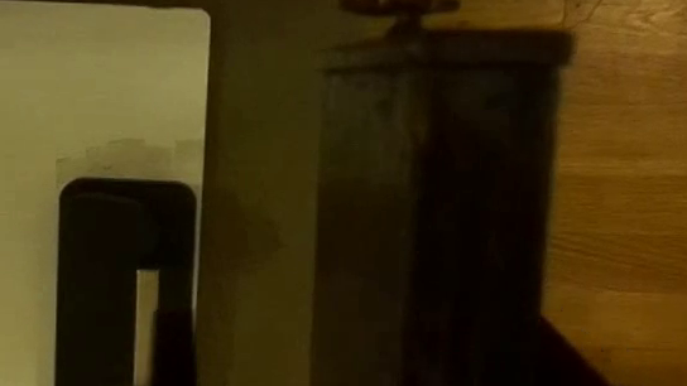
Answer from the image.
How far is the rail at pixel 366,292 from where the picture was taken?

about 5.7 in

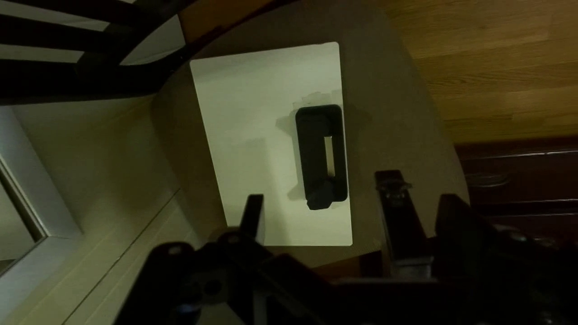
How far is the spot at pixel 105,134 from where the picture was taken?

about 22.2 in

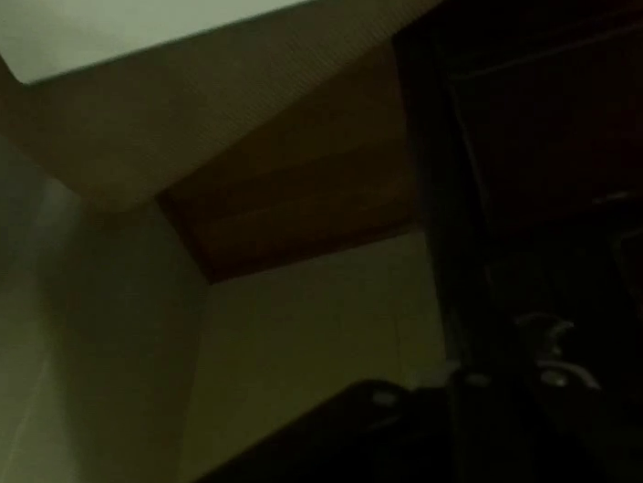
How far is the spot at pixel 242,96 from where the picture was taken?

about 16.3 in

